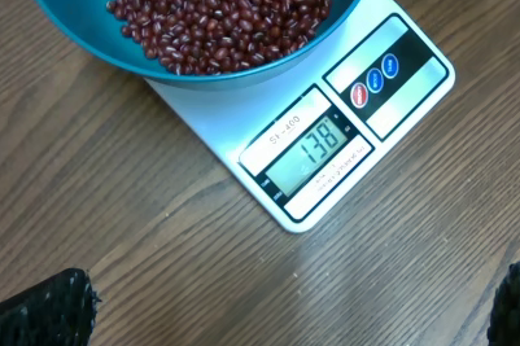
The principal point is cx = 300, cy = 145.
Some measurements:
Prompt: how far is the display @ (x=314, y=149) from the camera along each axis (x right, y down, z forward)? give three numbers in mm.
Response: 8, 3, 260

